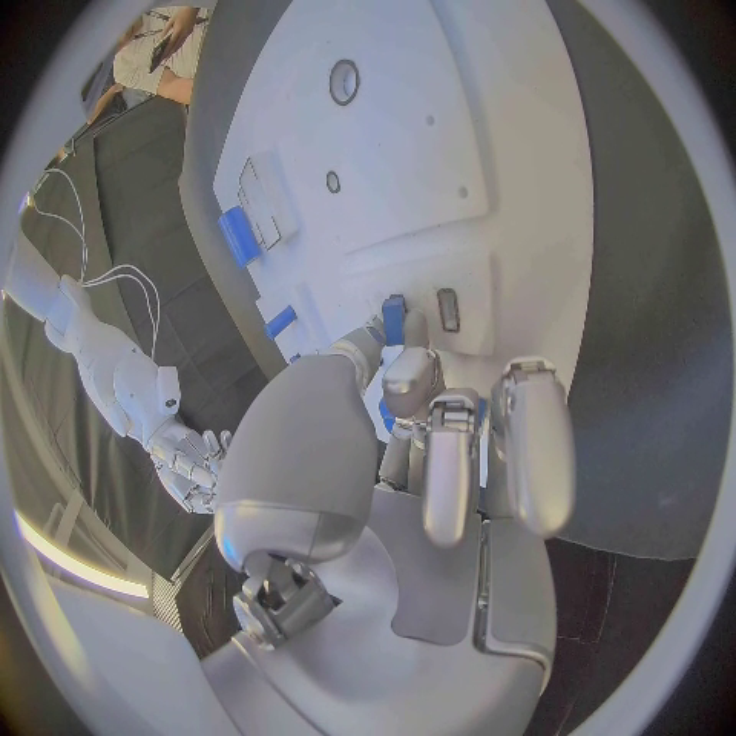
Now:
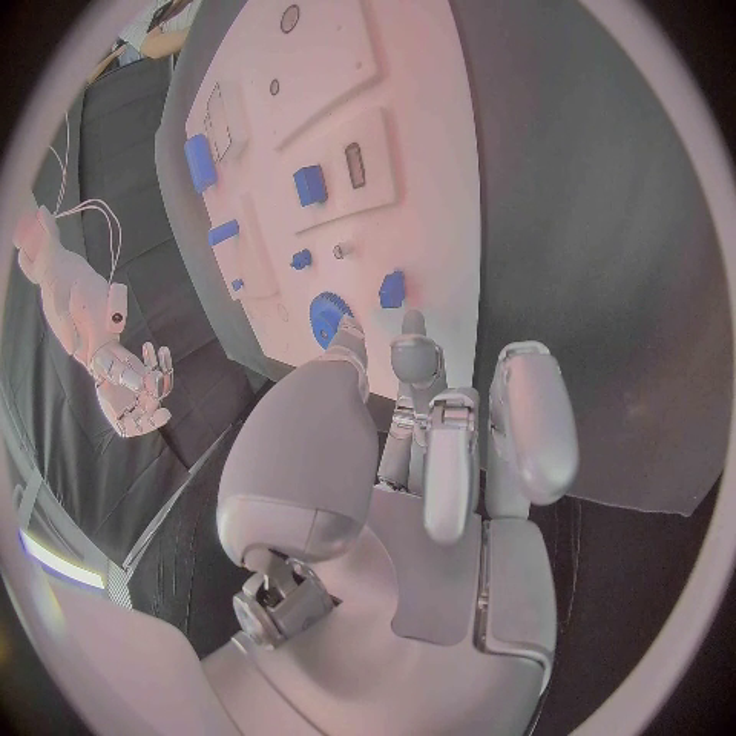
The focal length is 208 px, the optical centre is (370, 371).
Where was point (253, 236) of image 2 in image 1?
[314, 327]
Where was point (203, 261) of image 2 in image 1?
[249, 316]
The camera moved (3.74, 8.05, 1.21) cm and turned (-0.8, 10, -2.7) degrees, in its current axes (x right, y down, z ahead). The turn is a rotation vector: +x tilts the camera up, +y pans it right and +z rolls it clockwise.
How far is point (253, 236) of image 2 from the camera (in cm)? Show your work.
In image 1: (314, 327)
Lens distortion: too large to triangulate
Depth ≈ 20.5 cm
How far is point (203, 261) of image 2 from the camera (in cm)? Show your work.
In image 1: (249, 316)
Lens distortion: too large to triangulate
Depth ≈ 36.7 cm
